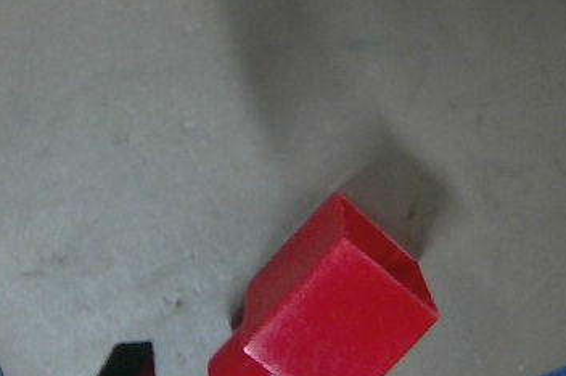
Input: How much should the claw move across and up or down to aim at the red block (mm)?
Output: Left by 8 millimeters, up by 6 millimeters
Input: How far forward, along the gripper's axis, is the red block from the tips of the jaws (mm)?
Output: Approximately 12 millimeters
